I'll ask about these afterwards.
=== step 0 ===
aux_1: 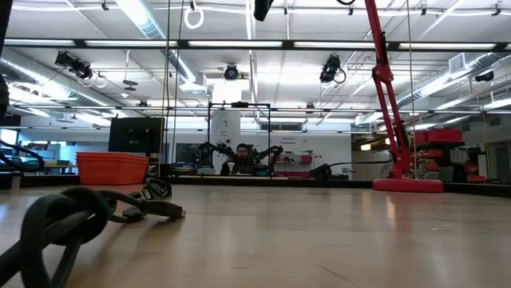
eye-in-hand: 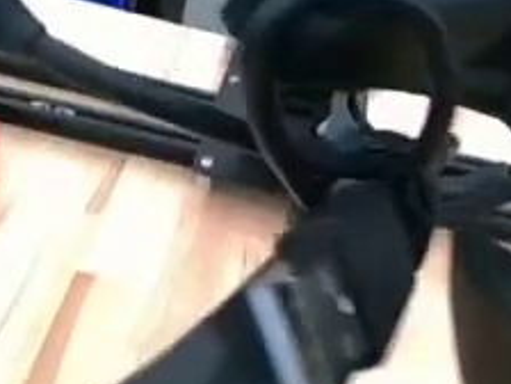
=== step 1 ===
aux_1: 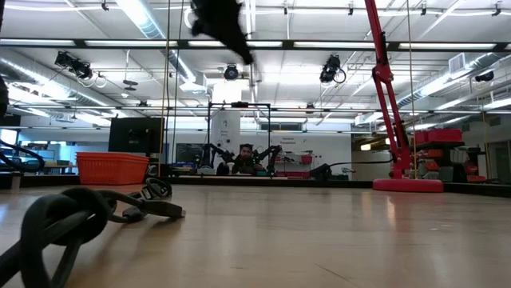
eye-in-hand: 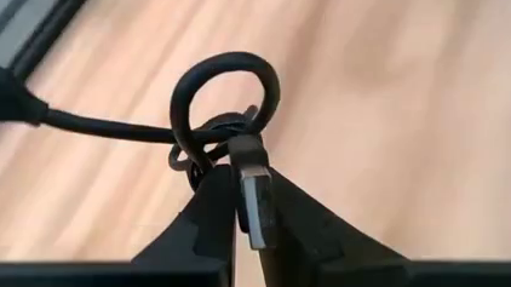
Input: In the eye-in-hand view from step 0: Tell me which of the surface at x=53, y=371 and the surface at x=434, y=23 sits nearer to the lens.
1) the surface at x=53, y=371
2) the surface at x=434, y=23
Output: 2) the surface at x=434, y=23
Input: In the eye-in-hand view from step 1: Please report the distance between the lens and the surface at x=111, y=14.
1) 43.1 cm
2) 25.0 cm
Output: 1) 43.1 cm
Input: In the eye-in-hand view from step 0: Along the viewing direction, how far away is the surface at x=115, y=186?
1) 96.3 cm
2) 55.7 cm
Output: 2) 55.7 cm
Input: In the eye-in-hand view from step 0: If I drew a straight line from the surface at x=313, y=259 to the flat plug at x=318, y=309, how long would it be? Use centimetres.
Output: 0.8 cm
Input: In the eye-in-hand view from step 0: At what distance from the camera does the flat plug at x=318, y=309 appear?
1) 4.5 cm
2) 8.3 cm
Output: 2) 8.3 cm
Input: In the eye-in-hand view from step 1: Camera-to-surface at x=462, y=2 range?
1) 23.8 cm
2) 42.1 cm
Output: 2) 42.1 cm
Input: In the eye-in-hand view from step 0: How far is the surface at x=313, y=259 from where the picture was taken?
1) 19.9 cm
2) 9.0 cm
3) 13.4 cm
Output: 2) 9.0 cm
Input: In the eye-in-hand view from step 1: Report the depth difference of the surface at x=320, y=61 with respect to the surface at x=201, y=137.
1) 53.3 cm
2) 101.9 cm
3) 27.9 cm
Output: 3) 27.9 cm
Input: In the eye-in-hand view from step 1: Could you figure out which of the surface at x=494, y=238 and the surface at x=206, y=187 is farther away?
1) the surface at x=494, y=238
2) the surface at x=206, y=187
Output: 1) the surface at x=494, y=238
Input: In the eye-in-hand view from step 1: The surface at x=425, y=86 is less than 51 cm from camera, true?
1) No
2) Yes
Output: 2) Yes
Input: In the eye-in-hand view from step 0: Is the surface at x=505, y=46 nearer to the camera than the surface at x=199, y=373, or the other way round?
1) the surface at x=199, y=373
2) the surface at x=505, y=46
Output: 1) the surface at x=199, y=373
